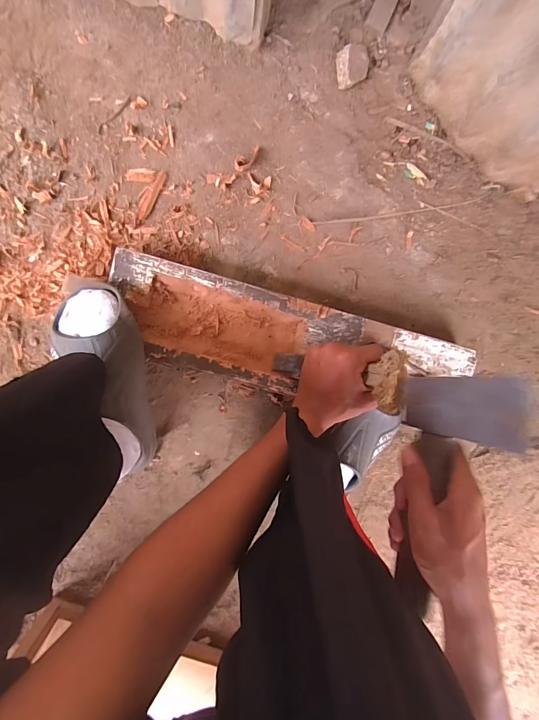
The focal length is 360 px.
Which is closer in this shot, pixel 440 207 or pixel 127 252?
pixel 127 252

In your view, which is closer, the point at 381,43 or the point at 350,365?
the point at 350,365

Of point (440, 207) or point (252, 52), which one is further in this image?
point (440, 207)

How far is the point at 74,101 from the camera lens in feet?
1.608

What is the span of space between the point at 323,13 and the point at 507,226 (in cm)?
42.6

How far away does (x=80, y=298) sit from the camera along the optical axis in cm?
44.5

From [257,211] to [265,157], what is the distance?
80mm

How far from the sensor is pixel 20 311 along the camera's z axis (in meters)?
0.516

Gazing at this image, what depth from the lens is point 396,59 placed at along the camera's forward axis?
0.540 metres

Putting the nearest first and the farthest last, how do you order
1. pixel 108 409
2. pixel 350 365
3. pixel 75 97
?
1. pixel 350 365
2. pixel 108 409
3. pixel 75 97

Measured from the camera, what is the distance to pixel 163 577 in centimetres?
26.7

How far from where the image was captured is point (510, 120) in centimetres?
48.6

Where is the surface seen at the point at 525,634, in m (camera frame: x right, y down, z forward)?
(0.457, 0.489, 0.633)

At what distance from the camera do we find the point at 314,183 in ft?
1.758

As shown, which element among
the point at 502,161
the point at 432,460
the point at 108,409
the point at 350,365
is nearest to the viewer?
the point at 432,460

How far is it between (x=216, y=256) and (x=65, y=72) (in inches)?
12.24

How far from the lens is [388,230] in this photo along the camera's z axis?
556 millimetres

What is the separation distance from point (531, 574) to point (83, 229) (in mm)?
937

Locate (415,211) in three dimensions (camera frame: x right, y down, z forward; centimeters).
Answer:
(23.3, -23.7, 56.6)

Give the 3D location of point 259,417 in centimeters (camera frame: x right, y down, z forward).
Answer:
(-1.7, 9.3, 56.8)

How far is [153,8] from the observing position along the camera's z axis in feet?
1.580

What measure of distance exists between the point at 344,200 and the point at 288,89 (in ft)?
0.588

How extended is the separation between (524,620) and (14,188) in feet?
3.557
